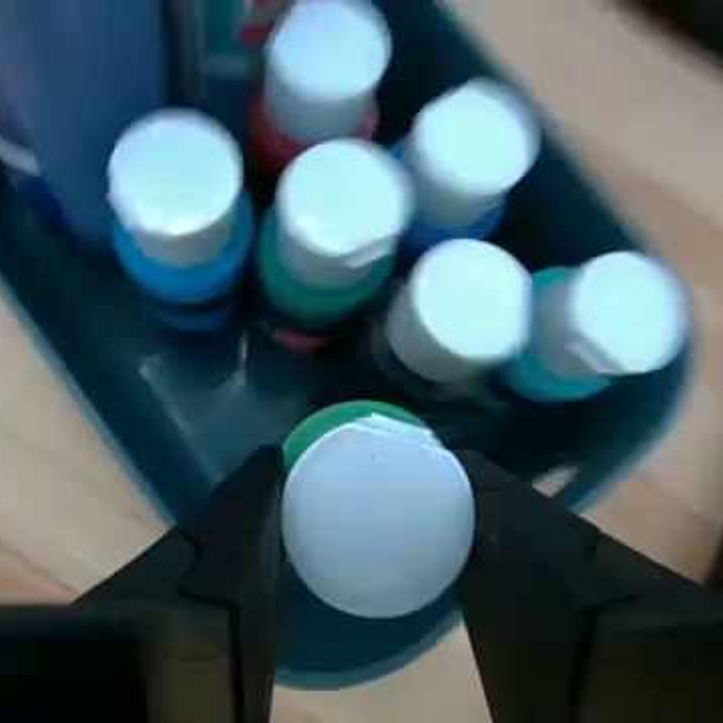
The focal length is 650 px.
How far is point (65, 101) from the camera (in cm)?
13.6
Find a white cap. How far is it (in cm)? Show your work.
Pixel: (376, 503)
Endpoints: (315, 445), (440, 591)
Size in the image = √((440 - 315)² + (591 - 445)²) = 192 px
Real size ≈ 2.6 cm
Distance from the camera = focal length × real size / size in the image = 650 × 2.6 / 192 = 8.8 cm
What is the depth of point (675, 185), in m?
0.27
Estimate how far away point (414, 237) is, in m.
0.16
